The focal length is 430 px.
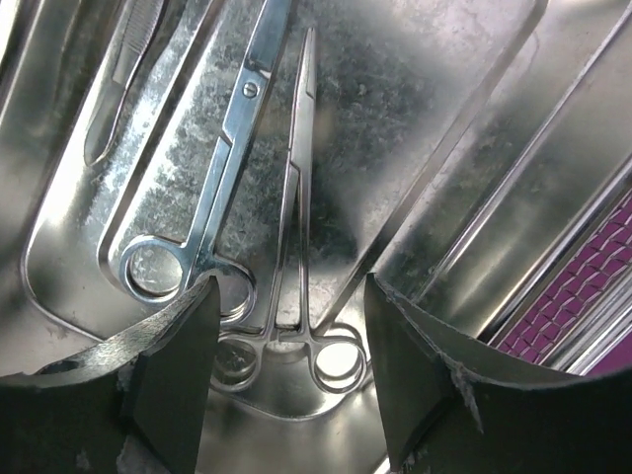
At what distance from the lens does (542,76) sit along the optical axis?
150 millimetres

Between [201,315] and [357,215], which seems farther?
[357,215]

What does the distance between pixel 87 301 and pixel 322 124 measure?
115 millimetres

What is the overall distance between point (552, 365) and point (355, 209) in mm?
79

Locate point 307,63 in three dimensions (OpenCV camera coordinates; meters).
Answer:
(-0.003, -0.057, 0.141)

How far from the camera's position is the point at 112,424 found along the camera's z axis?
6.1 cm

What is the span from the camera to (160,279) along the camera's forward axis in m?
0.164

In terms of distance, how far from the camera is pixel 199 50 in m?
0.137

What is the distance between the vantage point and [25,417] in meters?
0.045

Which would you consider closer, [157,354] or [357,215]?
[157,354]

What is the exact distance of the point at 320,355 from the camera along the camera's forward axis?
0.180 m

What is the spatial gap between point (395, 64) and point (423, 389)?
0.348 ft

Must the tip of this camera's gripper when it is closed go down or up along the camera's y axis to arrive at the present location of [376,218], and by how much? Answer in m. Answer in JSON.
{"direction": "up", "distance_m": 0.024}

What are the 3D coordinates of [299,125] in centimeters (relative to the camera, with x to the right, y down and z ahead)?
(-0.6, -3.8, 14.7)

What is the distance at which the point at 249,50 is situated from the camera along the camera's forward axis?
0.453 ft

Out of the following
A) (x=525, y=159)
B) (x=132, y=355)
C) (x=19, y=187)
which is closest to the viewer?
(x=132, y=355)

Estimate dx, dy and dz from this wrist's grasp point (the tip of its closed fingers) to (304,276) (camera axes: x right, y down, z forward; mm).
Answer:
(4, -2, 18)

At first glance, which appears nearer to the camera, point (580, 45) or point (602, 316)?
point (602, 316)

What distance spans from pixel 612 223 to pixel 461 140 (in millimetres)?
55

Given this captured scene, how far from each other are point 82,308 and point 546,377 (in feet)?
0.535

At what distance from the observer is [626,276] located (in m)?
0.113

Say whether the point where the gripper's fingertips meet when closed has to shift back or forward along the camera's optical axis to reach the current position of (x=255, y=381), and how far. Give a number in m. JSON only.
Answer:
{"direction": "forward", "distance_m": 0.033}

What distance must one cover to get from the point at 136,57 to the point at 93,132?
0.030 metres

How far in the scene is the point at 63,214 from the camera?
152 mm

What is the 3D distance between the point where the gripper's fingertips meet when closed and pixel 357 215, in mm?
37

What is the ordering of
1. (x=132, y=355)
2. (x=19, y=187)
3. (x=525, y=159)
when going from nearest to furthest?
(x=132, y=355) < (x=19, y=187) < (x=525, y=159)

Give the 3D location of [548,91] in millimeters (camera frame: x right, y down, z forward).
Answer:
(81, -51, 152)
